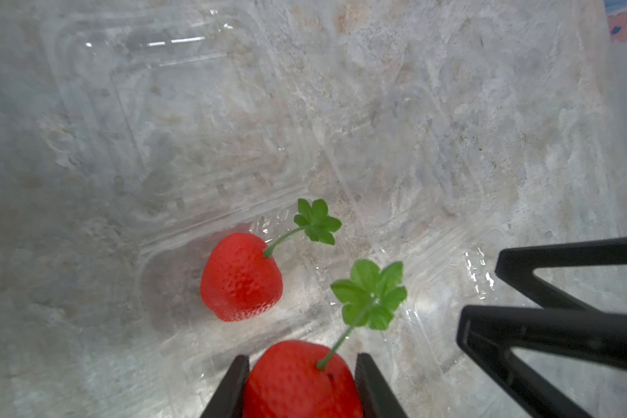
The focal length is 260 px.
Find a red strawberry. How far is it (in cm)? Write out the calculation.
Pixel: (242, 278)
Opposite edges: (200, 296), (273, 259)
Size in the image = √((273 − 200)² + (296 − 259)²) = 82 px
True size ≈ 4.0 cm
Distance = focal length × true size ÷ size in the image = 260 × 4.0 ÷ 82 = 12.7 cm
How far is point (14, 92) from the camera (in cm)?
12.1
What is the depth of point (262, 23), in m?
0.16
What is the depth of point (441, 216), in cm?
20.7
